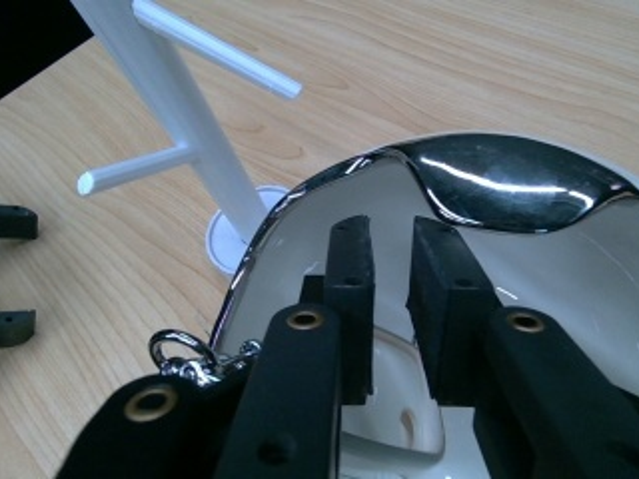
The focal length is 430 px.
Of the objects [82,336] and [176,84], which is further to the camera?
[82,336]

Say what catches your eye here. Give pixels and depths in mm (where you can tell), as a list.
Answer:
- clasp (180, 354)
- white peg stand (172, 110): 160 mm

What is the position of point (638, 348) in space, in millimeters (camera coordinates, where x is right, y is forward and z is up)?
(84, 107, -29)

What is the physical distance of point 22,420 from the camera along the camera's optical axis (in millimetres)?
228

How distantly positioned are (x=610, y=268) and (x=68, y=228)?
0.997ft

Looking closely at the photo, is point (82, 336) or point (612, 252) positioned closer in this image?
point (612, 252)

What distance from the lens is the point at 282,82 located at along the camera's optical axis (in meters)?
0.140

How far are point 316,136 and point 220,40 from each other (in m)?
0.150

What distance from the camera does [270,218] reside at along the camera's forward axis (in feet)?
0.411

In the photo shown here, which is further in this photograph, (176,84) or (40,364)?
(40,364)

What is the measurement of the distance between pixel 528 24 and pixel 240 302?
0.288m

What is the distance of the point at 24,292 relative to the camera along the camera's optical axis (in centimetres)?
27.4

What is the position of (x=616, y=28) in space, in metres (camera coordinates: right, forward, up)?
(0.195, 0.269, 0.139)

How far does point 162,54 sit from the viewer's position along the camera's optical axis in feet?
0.477

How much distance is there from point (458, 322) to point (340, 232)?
39 mm

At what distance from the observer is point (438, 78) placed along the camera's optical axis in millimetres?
284

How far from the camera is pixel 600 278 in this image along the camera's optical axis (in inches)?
4.52

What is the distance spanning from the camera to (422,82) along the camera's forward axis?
0.937 ft
